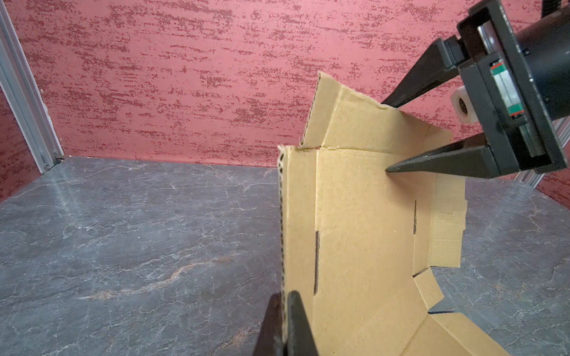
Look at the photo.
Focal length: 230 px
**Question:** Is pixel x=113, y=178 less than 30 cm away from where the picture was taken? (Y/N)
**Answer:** N

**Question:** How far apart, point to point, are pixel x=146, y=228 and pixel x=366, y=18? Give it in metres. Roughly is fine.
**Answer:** 0.51 m

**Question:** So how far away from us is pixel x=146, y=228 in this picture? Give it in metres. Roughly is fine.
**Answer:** 0.36 m

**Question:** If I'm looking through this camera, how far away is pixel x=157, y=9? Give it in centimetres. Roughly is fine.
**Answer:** 40 cm

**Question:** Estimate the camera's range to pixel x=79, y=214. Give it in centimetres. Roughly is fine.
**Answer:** 37 cm

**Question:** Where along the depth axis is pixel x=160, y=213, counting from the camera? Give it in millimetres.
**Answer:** 387 mm

